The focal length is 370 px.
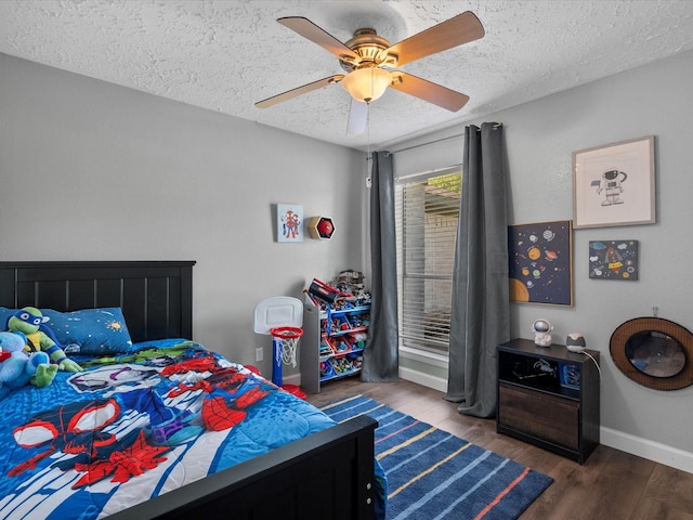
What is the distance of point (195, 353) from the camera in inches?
89.3

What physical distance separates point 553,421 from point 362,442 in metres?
1.77

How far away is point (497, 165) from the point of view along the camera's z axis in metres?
2.95

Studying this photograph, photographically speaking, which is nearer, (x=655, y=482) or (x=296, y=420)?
(x=296, y=420)

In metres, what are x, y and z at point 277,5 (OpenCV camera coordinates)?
(-0.33, -1.22, 1.77)

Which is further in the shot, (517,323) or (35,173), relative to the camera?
(517,323)

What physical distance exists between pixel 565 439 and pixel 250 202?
2948 mm

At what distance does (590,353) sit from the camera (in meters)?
2.45

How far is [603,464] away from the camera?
224cm

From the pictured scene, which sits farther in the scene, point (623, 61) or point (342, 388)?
point (342, 388)

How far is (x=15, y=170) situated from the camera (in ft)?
7.47

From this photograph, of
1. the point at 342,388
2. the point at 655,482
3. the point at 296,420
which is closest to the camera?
the point at 296,420

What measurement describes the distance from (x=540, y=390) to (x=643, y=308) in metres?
0.82

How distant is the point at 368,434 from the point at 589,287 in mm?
2119

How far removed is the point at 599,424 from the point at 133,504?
2.79 meters

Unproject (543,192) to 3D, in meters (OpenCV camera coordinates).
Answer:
(1.48, -0.51, 2.78)

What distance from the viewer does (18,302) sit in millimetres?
2242

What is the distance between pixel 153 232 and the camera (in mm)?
2795

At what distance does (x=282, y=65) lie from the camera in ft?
7.54

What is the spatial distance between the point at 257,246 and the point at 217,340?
887mm

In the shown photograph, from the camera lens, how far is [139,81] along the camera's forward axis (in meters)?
2.54

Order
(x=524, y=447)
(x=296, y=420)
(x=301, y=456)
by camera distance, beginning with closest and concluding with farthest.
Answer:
1. (x=301, y=456)
2. (x=296, y=420)
3. (x=524, y=447)

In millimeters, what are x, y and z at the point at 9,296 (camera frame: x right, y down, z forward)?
(-2025, 218, 2211)
